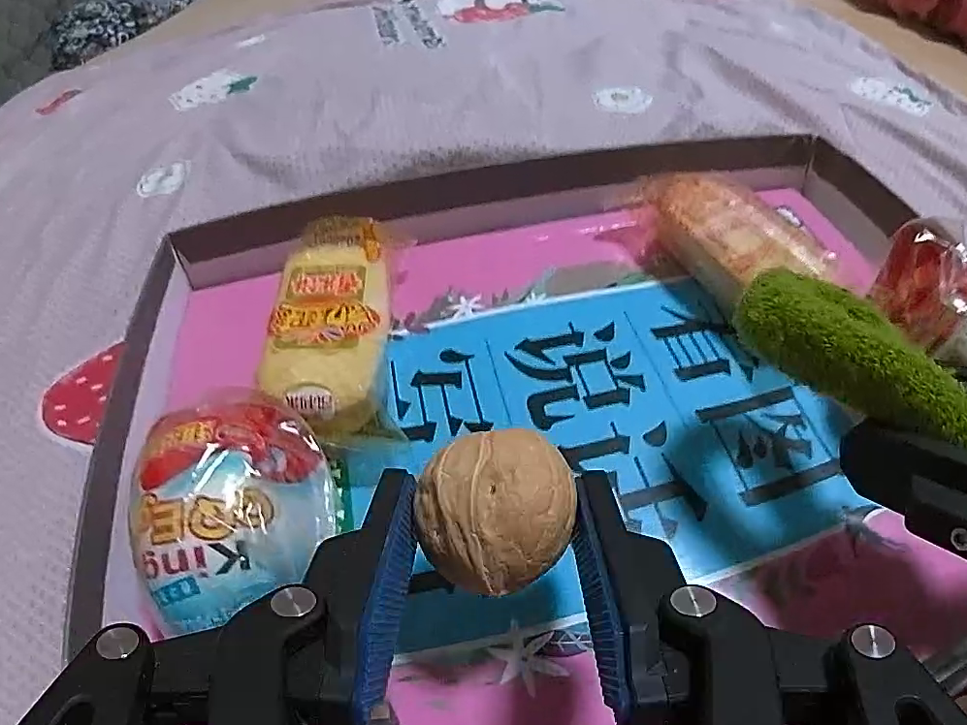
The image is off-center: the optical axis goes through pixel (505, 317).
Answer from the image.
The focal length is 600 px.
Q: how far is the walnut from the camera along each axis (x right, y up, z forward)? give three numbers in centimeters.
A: (-0.1, -3.3, 10.5)
